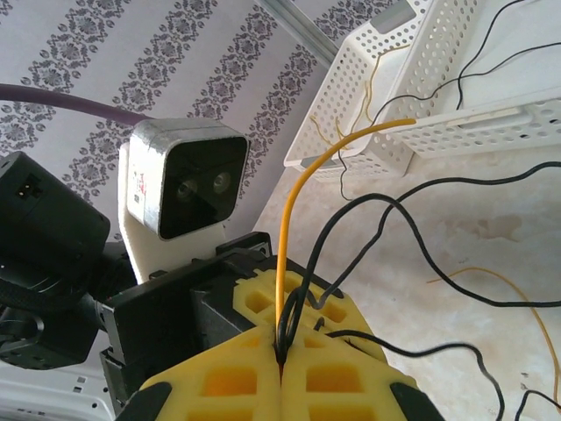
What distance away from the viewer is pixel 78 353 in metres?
0.21

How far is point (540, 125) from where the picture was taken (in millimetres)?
296

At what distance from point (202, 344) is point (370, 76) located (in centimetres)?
64.7

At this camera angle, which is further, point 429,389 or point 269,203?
point 269,203

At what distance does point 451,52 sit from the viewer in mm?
463

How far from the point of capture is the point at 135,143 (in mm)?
124

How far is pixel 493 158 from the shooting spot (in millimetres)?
363

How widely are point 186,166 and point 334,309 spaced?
81 mm

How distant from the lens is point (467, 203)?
1.189ft

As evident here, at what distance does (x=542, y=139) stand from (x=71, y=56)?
742mm

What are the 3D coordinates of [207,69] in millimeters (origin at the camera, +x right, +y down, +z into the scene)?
(-161, -317, 752)

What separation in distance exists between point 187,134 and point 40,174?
98mm

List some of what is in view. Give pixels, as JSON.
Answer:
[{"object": "yellow cable", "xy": [297, 185]}]

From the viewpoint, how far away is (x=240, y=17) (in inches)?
30.43

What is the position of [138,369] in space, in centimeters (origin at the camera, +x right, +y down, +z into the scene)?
(-5.4, 5.9, 13.0)

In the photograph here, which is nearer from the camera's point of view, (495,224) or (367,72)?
(495,224)

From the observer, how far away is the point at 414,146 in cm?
41.9

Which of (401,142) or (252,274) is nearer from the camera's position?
(252,274)
